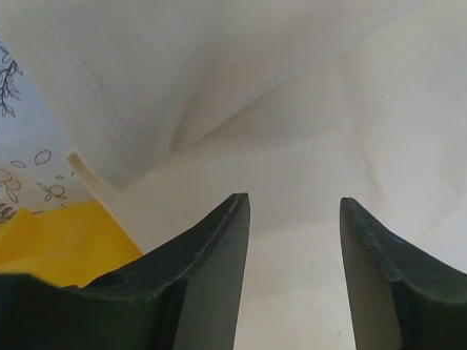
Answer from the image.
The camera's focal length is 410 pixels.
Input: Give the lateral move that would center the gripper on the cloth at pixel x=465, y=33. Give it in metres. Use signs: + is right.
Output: +0.063
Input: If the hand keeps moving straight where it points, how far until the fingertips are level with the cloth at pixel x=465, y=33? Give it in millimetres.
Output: 50
